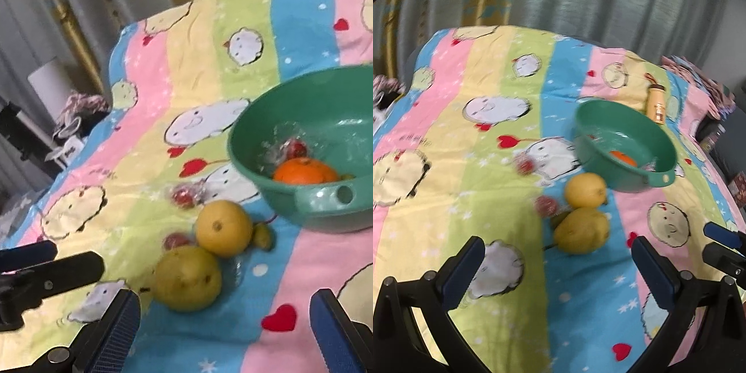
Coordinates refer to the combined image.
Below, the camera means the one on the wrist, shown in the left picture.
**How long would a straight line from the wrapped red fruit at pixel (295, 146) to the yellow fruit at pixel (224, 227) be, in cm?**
About 13.2 cm, straight-line.

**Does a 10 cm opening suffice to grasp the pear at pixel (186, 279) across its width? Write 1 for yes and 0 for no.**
1

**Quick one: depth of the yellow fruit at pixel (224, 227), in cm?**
Roughly 25.8 cm from the viewpoint.

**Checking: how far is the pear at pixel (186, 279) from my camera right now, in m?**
Roughly 0.233 m.

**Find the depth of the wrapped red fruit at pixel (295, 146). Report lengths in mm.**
It's 324 mm away.

